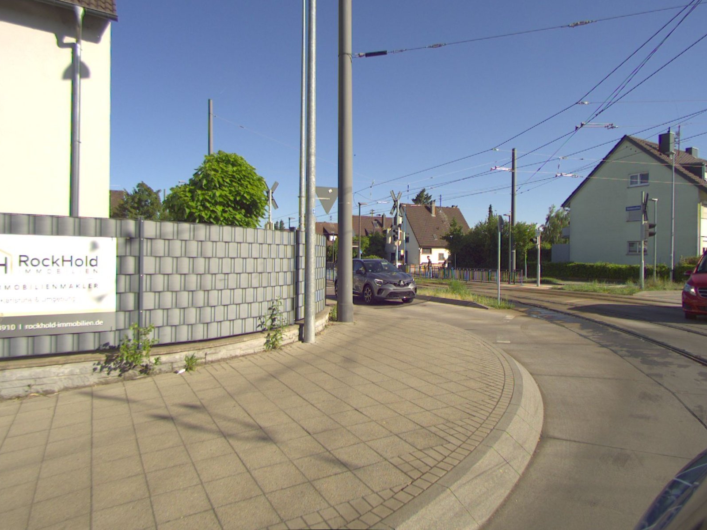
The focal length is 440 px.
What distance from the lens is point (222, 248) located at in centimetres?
559

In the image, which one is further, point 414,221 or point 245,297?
point 414,221

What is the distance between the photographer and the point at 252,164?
9007 millimetres

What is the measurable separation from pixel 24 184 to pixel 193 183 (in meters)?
3.65

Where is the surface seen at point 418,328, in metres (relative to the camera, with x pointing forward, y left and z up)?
(8.41, -1.23, -1.17)

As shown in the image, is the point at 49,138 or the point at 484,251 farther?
the point at 484,251

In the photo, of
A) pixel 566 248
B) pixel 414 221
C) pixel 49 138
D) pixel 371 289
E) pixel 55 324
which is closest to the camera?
pixel 55 324

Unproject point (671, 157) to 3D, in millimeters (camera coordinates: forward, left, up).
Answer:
(35337, -24799, 8091)

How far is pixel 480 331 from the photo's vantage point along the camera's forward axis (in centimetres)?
960

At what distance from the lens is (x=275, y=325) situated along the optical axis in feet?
21.4

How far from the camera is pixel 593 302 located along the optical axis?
15266mm

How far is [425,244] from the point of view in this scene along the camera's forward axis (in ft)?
211

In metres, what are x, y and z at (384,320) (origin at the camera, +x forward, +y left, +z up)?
(9.25, -0.63, -1.13)

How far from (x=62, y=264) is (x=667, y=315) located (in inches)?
532

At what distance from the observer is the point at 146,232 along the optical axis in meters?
4.96

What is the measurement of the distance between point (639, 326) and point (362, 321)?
20.7ft

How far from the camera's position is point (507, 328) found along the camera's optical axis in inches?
389

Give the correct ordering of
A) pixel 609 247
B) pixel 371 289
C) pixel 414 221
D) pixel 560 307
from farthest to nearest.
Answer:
pixel 414 221 → pixel 609 247 → pixel 371 289 → pixel 560 307

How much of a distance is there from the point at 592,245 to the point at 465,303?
31322 mm

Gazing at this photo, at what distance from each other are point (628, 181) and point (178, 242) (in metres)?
42.2

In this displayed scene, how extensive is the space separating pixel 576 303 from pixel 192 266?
13.6 m

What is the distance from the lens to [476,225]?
46.8 meters
